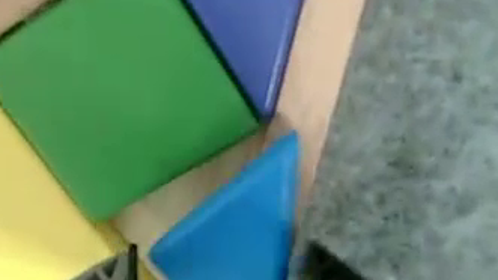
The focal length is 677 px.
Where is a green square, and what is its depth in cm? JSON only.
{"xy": [111, 77], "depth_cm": 11.4}
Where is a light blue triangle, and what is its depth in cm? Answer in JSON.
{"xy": [235, 250], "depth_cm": 11.7}
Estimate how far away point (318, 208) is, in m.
0.13
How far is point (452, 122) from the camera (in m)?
0.13
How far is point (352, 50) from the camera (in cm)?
12.1
